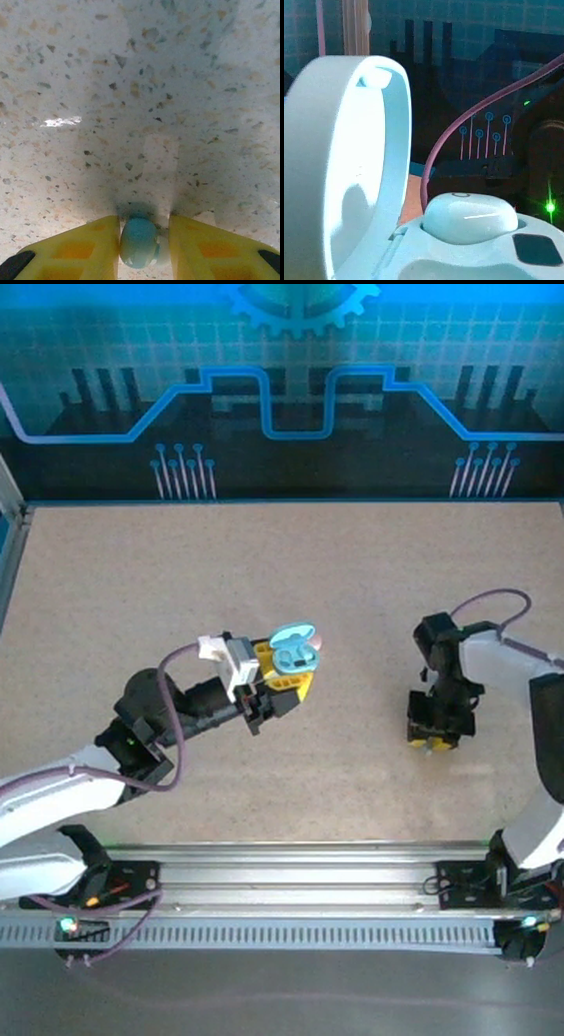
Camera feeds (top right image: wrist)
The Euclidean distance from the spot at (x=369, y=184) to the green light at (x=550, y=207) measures twenty-one centimetres.
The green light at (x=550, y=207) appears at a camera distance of twenty-seven centimetres.
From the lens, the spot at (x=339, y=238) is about eight centimetres away.
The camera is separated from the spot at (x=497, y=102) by seventy-three centimetres.
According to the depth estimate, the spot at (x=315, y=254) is five centimetres from the camera.
